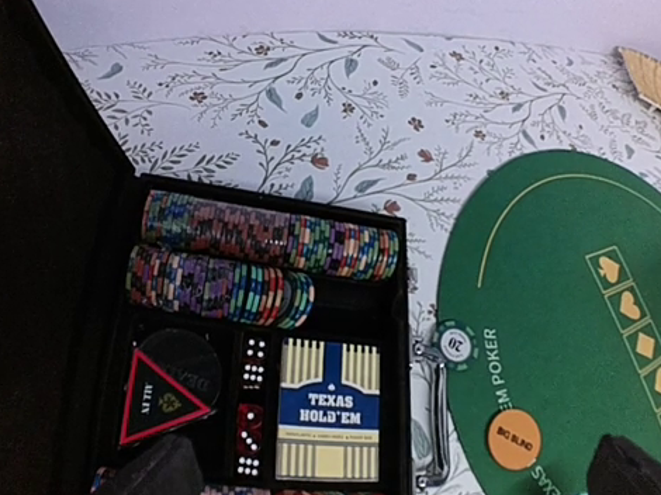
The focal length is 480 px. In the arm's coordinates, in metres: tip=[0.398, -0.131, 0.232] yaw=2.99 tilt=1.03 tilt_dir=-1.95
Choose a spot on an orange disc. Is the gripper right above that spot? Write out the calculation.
Orange disc: at (514, 435)
Spot straight below the gripper: (277, 476)
Gap right in the image: about 0.181 m
Gap up in the image: about 0.033 m
Image right, in the arm's axes = (cos(yaw), sin(yaw)) = (cos(2.99), sin(2.99)) = (-0.989, 0.151)
Image up, in the arm's axes = (-sin(yaw), cos(yaw)) = (-0.151, -0.989)
Move = gap right * image right + gap up * image up = 0.181 * (-0.989, 0.151) + 0.033 * (-0.151, -0.989) = (-0.184, -0.005) m
Target = tip + move = (0.398, -0.131) + (-0.184, -0.005) = (0.214, -0.136) m
Length of the move = sqrt((-0.184)^2 + (-0.005)^2) = 0.184 m
Lined up (within 0.02 m)? 0.184 >= 0.02, so no
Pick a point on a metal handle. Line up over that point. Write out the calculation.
Metal handle: at (435, 474)
Spot straight below the gripper: (277, 476)
Gap right in the image: about 0.112 m
Gap up in the image: about 0.005 m
Image right, in the arm's axes = (cos(yaw), sin(yaw)) = (cos(2.99), sin(2.99)) = (-0.989, 0.151)
Image up, in the arm's axes = (-sin(yaw), cos(yaw)) = (-0.151, -0.989)
Move = gap right * image right + gap up * image up = 0.112 * (-0.989, 0.151) + 0.005 * (-0.151, -0.989) = (-0.112, 0.012) m
Target = tip + move = (0.398, -0.131) + (-0.112, 0.012) = (0.286, -0.119) m
Length of the move = sqrt((-0.112)^2 + 0.012^2) = 0.113 m
Lined up before the move (within 0.02 m)? 0.113 >= 0.02, so no
